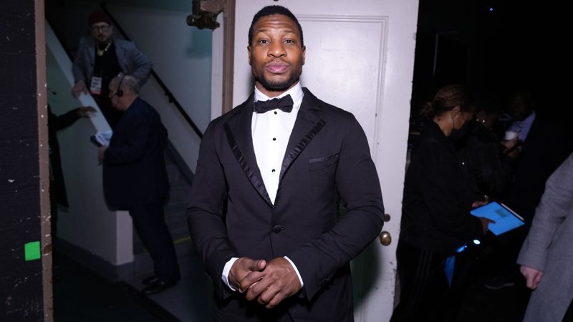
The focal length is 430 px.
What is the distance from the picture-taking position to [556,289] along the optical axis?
1773 millimetres

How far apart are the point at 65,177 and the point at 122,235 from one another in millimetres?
1063

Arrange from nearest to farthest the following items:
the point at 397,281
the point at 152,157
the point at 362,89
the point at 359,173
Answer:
the point at 359,173 < the point at 362,89 < the point at 397,281 < the point at 152,157

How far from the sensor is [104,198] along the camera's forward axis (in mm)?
3889

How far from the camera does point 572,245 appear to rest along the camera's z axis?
5.78ft

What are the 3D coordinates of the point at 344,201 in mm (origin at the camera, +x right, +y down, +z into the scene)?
(199, 138, 1461)

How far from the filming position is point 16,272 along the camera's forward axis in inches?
67.1

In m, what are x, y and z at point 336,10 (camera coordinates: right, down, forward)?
(0.24, -0.72, 2.04)

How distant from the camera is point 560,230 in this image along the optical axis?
1845mm

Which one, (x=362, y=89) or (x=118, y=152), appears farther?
(x=118, y=152)

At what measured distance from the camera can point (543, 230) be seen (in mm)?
1908

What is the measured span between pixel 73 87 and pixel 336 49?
322 centimetres

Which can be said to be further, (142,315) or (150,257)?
(150,257)

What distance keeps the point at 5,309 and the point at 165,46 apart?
14.4ft

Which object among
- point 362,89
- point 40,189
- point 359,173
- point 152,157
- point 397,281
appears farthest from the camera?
point 152,157

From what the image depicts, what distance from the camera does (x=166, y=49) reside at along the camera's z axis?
18.1 feet

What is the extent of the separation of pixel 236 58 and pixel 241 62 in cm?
3

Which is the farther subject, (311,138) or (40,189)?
(40,189)

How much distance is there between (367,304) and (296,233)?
1038 millimetres

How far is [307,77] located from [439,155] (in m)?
0.85

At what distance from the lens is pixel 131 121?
11.8 ft

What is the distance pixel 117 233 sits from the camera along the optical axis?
390 centimetres

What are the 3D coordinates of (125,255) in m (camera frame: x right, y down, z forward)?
(-1.51, 0.88, 4.01)
